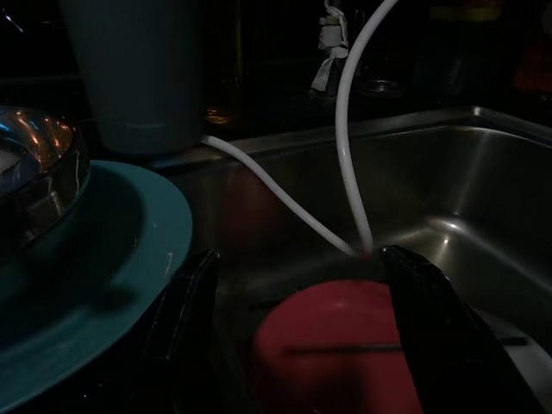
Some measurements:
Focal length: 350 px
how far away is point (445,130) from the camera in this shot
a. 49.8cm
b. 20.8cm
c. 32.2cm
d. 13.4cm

a. 49.8cm

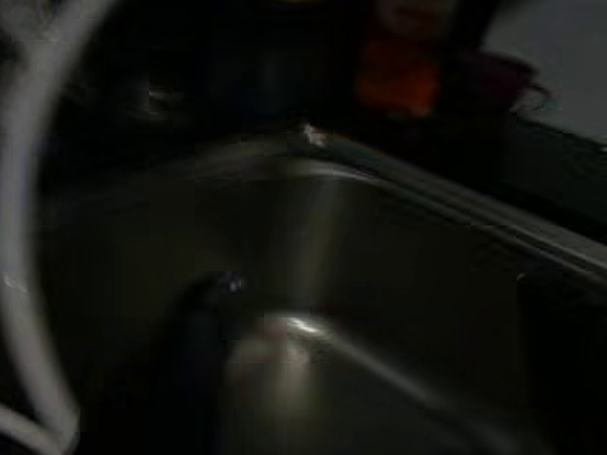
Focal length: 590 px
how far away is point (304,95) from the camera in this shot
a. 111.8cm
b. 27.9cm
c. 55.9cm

c. 55.9cm

